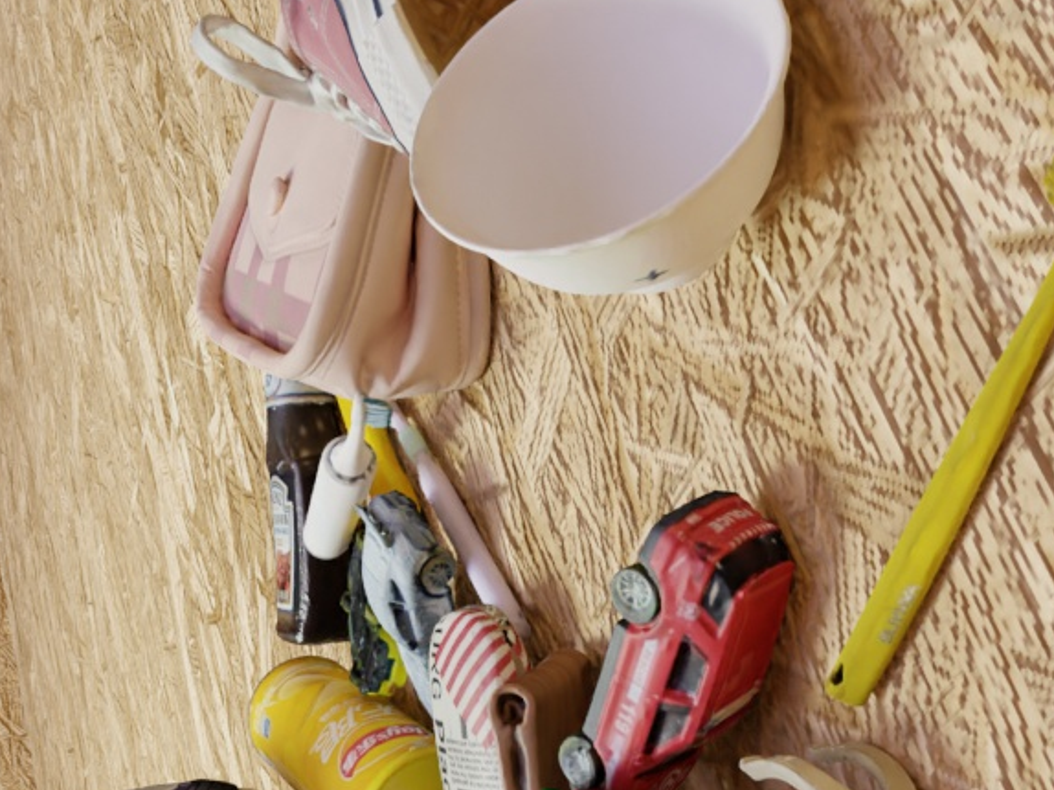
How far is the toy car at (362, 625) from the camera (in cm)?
85.6
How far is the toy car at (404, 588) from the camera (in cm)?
77.3
